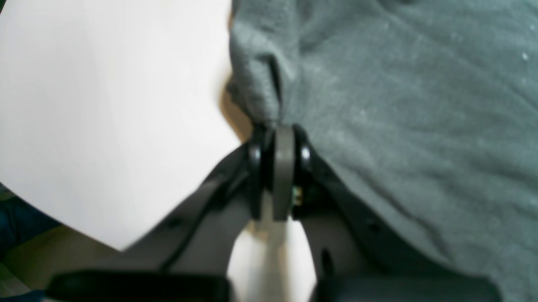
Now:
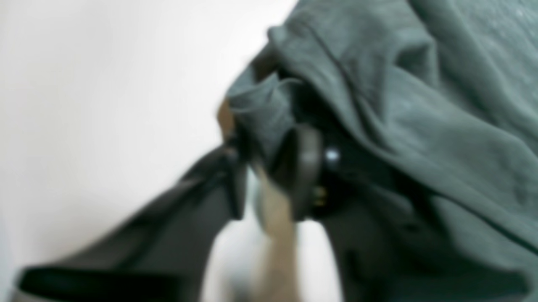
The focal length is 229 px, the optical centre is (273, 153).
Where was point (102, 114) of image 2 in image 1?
out of view
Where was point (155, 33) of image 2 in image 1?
out of view
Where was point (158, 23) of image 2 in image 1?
out of view
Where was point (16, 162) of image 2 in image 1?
out of view
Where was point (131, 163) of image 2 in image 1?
out of view
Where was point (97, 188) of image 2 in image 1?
out of view
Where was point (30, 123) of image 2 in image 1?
out of view
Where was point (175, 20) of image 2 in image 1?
out of view
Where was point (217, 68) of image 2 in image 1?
out of view
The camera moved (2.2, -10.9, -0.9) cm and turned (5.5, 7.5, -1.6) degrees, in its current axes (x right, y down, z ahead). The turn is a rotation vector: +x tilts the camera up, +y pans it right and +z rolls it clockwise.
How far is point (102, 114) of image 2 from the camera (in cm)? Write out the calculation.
In image 1: out of view, so can't triangulate
Depth ≈ 11.0 cm
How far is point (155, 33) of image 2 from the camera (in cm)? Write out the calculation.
In image 1: out of view, so can't triangulate
Depth ≈ 11.1 cm
